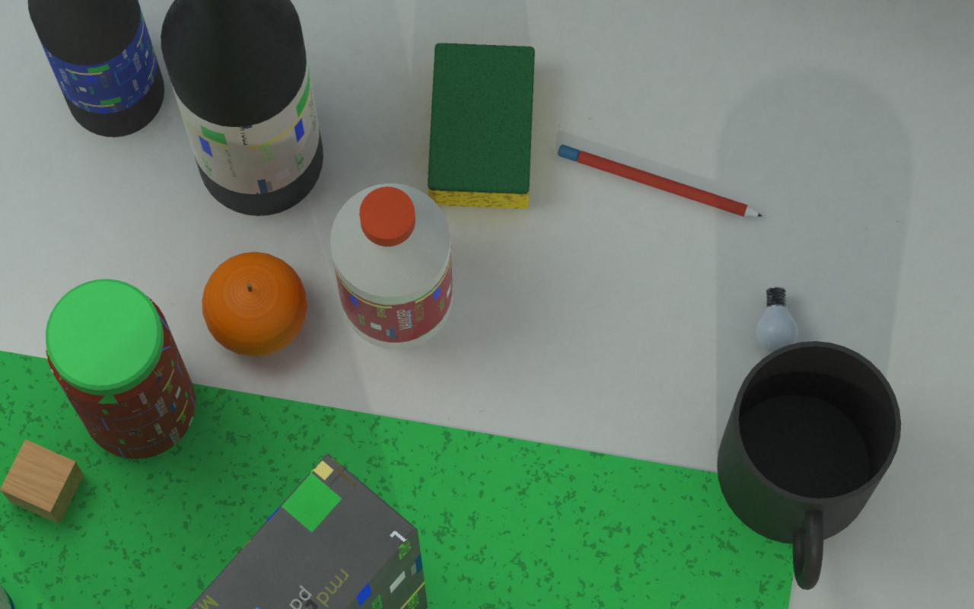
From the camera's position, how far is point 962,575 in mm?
1510

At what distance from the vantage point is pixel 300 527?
4.262 ft

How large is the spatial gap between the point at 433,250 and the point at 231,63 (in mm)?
159

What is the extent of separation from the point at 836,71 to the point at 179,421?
0.453 m

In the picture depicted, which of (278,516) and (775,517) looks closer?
(278,516)

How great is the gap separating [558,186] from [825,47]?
188mm

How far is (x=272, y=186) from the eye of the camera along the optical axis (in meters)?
1.530

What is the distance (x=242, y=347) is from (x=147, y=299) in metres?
0.123

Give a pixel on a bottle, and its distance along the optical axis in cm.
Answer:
[393, 265], 143.5 cm

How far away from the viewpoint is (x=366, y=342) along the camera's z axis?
155.1 centimetres

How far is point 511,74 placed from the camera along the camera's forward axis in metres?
1.565

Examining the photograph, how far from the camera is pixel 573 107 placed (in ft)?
5.231

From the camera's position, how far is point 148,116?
1583mm

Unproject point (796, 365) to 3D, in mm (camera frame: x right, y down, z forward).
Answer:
(174, 34, 1473)

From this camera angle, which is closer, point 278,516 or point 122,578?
point 278,516

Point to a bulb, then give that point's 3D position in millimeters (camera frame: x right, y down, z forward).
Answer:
(776, 322), at (169, 10, 1530)

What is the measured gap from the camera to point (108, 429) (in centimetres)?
146.0

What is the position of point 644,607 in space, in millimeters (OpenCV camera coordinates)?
(90, 174, 1504)

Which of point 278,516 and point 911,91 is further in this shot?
point 911,91
